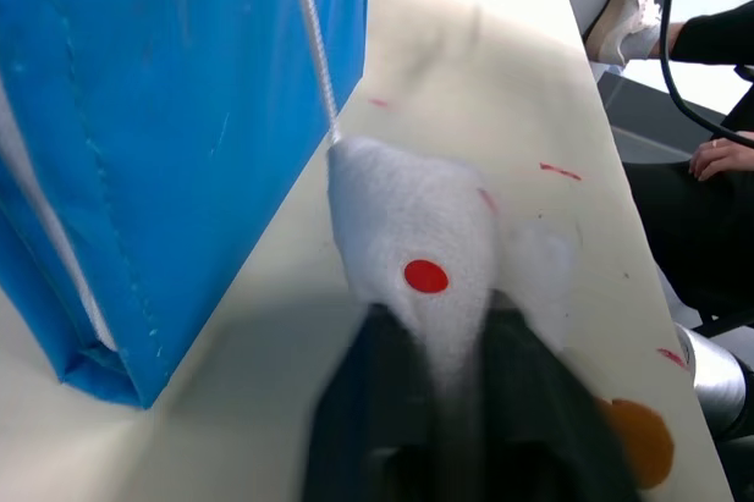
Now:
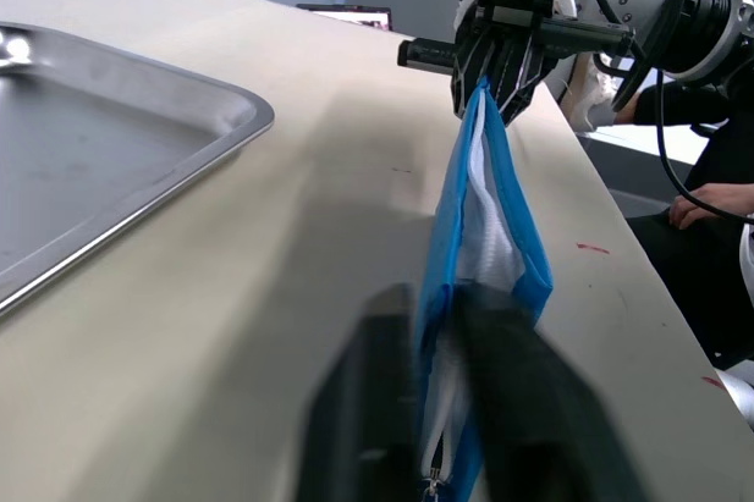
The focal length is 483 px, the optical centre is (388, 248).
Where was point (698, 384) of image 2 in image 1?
[652, 355]
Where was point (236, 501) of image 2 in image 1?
out of view
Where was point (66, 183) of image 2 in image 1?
out of view
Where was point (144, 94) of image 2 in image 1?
out of view
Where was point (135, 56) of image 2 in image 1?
out of view
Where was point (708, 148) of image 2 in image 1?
[749, 94]
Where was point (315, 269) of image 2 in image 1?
hidden
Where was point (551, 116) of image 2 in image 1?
[559, 21]
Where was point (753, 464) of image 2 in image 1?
[697, 473]
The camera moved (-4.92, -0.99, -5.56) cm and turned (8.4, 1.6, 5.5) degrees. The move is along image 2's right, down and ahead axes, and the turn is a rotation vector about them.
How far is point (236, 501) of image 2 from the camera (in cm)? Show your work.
In image 1: out of view, so can't triangulate
Depth by eye ~ 12.7 cm
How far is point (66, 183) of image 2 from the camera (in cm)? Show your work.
In image 1: out of view, so can't triangulate
Depth by eye ~ 23.2 cm
